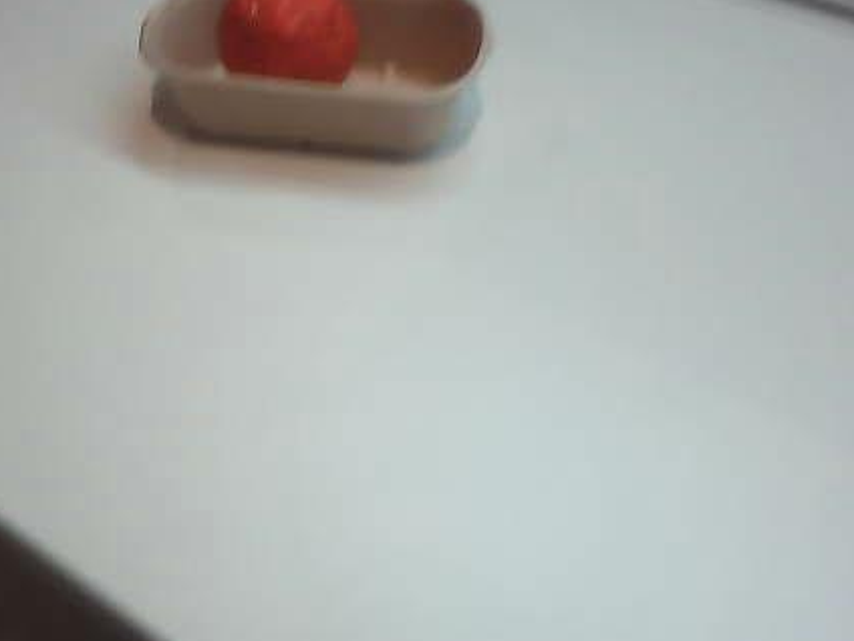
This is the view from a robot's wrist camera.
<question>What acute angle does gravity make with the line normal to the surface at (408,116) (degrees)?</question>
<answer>69</answer>
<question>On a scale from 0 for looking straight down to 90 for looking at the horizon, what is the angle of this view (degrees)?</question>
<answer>44</answer>
